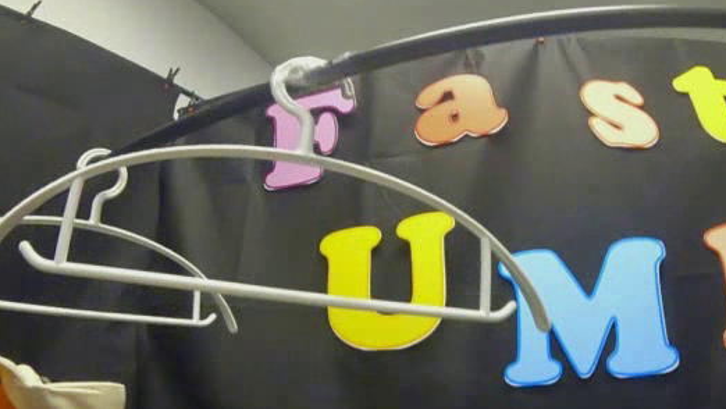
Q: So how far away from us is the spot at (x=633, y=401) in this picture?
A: around 622 mm
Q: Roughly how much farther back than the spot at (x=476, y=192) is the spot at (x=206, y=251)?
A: around 146 mm
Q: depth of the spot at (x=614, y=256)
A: around 770 mm
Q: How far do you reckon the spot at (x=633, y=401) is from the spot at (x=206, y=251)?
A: around 1036 mm
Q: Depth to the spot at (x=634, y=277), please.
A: around 735 mm
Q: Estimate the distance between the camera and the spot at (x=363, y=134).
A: around 1107 mm
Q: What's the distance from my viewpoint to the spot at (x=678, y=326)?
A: around 662 mm
